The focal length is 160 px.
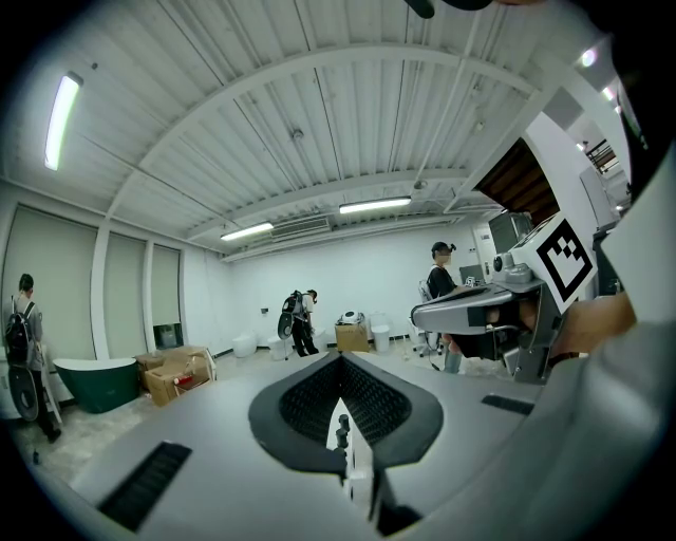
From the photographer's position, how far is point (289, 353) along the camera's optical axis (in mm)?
3528

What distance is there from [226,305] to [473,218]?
7572 millimetres

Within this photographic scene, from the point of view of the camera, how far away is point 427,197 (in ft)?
9.85

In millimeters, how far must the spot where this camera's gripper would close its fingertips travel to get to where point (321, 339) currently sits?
3603

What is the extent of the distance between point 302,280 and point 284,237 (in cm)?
119.8

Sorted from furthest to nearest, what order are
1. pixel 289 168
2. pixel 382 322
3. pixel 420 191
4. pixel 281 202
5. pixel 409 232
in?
pixel 409 232
pixel 382 322
pixel 420 191
pixel 281 202
pixel 289 168

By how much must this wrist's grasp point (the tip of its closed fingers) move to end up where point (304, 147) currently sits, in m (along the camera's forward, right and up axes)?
(1.565, -0.423, 1.604)

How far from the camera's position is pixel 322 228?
3.40 m

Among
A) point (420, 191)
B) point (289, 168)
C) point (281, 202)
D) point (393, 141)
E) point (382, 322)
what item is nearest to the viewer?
point (393, 141)

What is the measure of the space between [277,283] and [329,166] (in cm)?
317.3

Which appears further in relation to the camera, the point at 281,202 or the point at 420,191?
the point at 420,191

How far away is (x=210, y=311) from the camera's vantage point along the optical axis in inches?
136.92

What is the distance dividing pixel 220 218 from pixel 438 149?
3999mm

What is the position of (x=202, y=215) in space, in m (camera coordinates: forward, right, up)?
(2.499, -2.681, 1.122)

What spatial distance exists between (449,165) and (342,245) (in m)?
2.86

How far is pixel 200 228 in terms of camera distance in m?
2.75

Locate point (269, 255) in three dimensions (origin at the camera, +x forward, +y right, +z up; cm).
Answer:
(428.2, -192.0, 46.7)

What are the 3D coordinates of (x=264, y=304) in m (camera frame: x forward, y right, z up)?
(4.148, -2.033, -0.918)

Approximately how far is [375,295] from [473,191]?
3.13 meters

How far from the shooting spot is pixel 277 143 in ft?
5.00

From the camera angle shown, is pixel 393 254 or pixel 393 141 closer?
pixel 393 141

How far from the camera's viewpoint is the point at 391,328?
3.67 metres

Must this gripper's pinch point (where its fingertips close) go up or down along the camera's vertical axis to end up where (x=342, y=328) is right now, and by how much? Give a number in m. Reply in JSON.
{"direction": "down", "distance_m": 1.027}

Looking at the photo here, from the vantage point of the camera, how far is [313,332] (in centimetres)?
327.8

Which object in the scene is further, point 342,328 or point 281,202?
point 342,328

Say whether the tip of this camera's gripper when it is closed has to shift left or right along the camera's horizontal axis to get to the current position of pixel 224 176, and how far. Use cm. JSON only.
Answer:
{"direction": "left", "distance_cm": 163.4}

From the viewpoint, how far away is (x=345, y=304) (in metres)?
3.86
